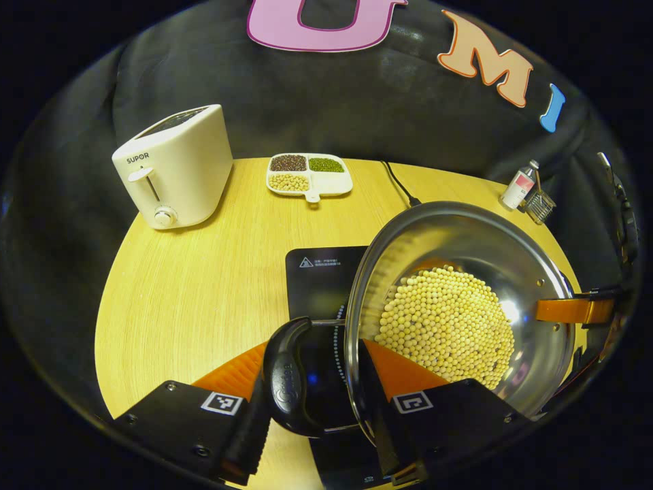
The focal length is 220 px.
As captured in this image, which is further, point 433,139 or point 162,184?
point 433,139

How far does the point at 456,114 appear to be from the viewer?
352 millimetres

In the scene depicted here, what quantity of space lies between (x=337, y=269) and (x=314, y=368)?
109 millimetres

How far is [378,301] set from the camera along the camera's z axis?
6.45 inches

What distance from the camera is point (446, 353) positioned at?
0.461 feet

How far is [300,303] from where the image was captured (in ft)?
0.608

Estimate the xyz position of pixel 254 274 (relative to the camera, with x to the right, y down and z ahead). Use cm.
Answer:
(-8.4, 3.9, 24.2)

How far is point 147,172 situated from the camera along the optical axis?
16.2 centimetres

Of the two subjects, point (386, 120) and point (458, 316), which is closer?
point (458, 316)

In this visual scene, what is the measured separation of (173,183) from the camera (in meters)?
0.193

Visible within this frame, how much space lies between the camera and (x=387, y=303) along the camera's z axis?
17.0cm

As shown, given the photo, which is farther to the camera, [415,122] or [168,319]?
[415,122]

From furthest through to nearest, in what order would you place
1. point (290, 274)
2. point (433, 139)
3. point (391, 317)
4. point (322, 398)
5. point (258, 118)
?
point (433, 139) > point (258, 118) > point (290, 274) > point (391, 317) > point (322, 398)

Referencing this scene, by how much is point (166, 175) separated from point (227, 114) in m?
0.243

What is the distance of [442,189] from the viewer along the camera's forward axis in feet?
1.479

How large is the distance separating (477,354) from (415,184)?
404 mm

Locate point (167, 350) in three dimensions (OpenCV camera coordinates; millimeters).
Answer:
(-166, 126, 157)

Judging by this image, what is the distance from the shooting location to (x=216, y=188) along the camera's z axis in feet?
0.917

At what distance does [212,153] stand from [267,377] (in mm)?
312

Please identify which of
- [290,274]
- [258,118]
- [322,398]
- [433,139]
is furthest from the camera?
[433,139]

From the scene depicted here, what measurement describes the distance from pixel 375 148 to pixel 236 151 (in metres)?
0.307

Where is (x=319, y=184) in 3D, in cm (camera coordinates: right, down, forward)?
(-1.2, -11.9, 36.2)

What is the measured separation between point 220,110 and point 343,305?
1.250ft
